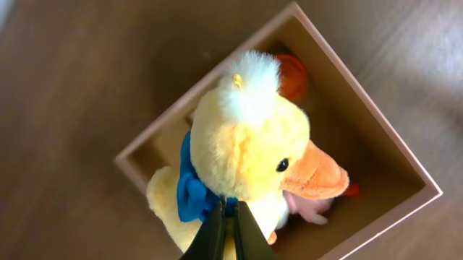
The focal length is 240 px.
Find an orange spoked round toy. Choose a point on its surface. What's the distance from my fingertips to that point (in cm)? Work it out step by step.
Where the fingertips would meet: pixel (230, 213), depth: about 9.5 cm
Orange spoked round toy: pixel (293, 73), depth: about 25.5 cm
Ahead = object depth - fingertip depth = 25.5 - 9.5 = 16.0 cm
Right of the fingertips: about 6.7 cm
Down from the fingertips: about -9.6 cm
Distance = sqrt(ahead^2 + right^2 + down^2) = sqrt(16.0^2 + 6.7^2 + (-9.6)^2) = 19.8 cm
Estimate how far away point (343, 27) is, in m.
0.264
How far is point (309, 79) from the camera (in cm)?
26.6
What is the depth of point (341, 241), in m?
0.208
